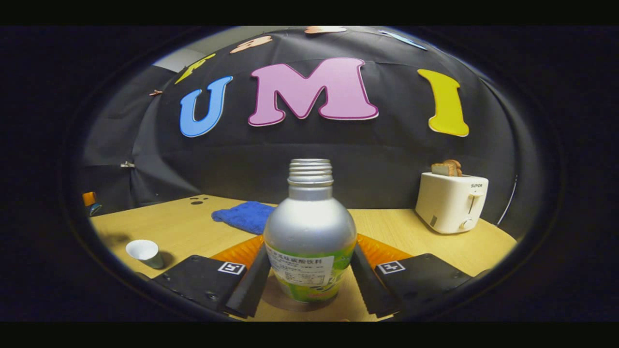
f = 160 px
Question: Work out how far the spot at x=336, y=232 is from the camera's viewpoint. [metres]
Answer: Approximately 0.088 m

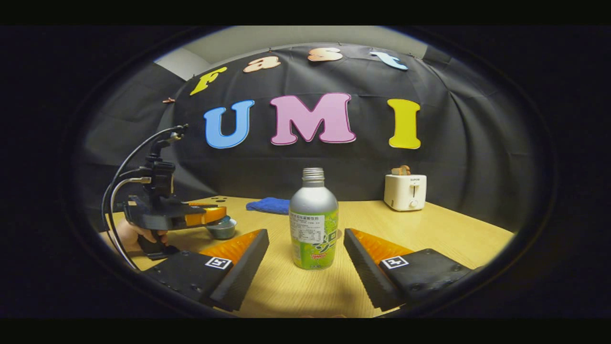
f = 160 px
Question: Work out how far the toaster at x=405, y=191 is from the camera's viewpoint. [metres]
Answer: Approximately 0.489 m

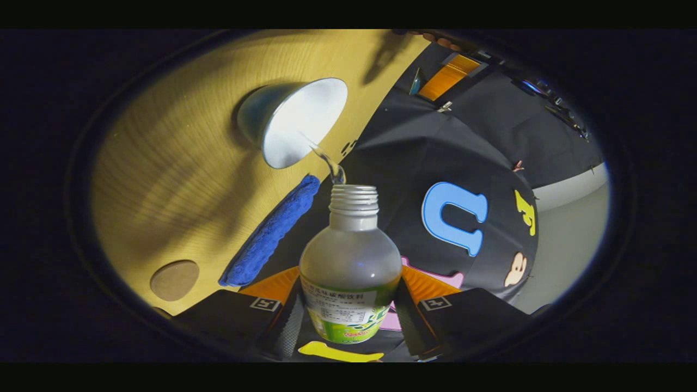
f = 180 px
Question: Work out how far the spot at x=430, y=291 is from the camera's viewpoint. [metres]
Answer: Approximately 0.087 m

